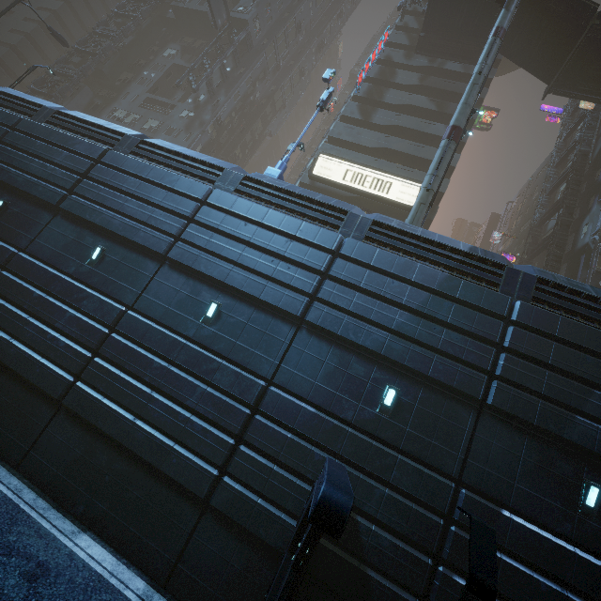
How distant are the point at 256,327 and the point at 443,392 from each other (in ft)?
20.6

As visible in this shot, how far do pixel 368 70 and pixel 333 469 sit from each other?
36.6 metres

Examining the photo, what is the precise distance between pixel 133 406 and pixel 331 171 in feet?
78.3

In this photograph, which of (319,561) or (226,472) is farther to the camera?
(226,472)

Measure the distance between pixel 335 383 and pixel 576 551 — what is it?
22.9 feet

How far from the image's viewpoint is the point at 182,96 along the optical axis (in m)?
39.4

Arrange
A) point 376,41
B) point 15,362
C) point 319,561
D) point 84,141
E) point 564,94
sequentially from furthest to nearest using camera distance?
point 376,41, point 564,94, point 84,141, point 15,362, point 319,561

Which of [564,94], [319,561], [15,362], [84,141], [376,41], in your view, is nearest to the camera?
[319,561]

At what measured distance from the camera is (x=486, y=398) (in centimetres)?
888

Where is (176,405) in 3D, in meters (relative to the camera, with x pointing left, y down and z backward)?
(3.98, 3.35, -9.61)

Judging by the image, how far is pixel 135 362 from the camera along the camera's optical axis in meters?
10.2

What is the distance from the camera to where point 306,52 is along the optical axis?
47.5m

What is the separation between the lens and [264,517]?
821 centimetres

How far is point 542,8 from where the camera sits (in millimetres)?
23531

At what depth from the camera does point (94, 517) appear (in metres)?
8.79

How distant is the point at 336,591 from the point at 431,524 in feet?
9.55

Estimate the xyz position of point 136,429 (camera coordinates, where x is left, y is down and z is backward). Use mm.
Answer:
(5108, 4025, -9367)

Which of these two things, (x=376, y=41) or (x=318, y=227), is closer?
(x=318, y=227)

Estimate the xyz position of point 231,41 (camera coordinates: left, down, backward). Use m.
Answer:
(8.30, -31.13, -36.16)

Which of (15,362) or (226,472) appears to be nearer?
(226,472)

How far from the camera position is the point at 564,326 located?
9.27 metres

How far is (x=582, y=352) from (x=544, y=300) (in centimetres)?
191

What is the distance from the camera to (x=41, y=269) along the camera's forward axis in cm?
1191
